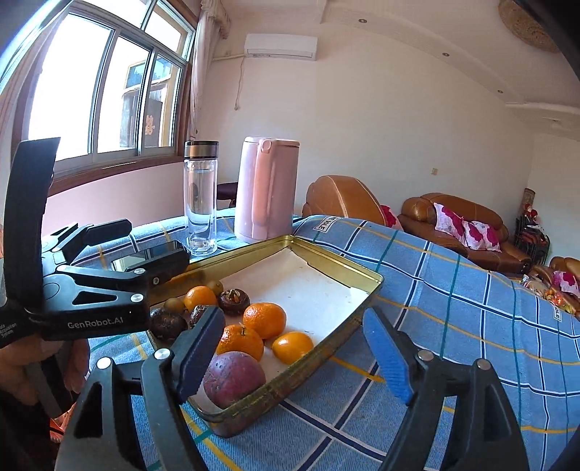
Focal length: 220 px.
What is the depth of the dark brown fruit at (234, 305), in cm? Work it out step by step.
Real size ~ 3.3 cm
Endpoints: (232, 289), (236, 315)
Size in the image = sqrt((236 - 232)**2 + (315 - 289)**2) = 26 px
Depth = focal length * real size / size in the image = 220 * 3.3 / 26 = 27.9 cm
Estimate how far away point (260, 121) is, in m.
2.170
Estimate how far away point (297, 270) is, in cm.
37.5
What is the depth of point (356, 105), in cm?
207.4
